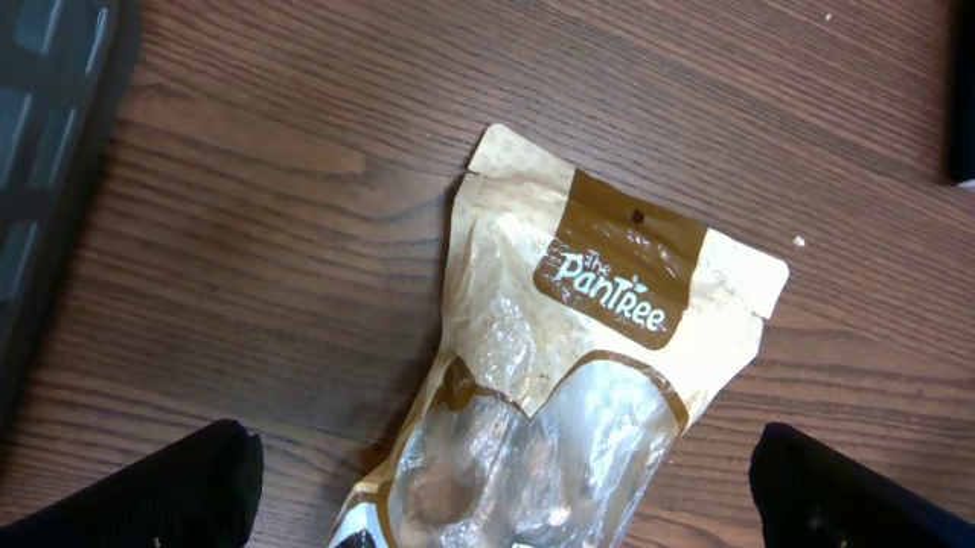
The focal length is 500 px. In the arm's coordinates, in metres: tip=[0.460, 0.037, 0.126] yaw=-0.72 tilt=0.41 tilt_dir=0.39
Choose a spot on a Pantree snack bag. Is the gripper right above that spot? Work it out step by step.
Pantree snack bag: at (594, 382)
Where the gripper would land: (431, 324)
Offset right in the picture ≈ 0.067 m
Offset up in the picture ≈ -0.022 m
Picture right, in the arm's axes = (cos(yaw), sin(yaw)) = (cos(-0.72), sin(-0.72)) = (0.752, -0.659)
Picture up, in the arm's axes = (-sin(yaw), cos(yaw)) = (0.659, 0.752)
Move = offset right × picture right + offset up × picture up = 0.067 × (0.752, -0.659) + (-0.022) × (0.659, 0.752) = (0.036, -0.061) m
New position = tip + move = (0.460, 0.037) + (0.036, -0.061) = (0.496, -0.024) m
Distance to move = √(0.036² + (-0.061)²) = 0.071 m
Lined up (within 0.02 m)? 0.071 ≥ 0.02, so no
